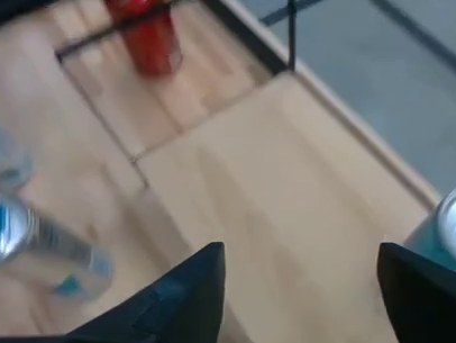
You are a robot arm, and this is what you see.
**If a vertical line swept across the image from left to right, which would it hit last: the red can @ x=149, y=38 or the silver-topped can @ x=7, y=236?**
the red can

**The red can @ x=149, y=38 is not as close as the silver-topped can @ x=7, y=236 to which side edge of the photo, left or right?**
left

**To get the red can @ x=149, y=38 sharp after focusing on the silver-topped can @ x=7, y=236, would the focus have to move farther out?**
yes

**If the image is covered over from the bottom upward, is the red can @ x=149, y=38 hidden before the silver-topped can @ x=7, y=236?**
no

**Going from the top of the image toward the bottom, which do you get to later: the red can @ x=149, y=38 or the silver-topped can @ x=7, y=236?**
the silver-topped can

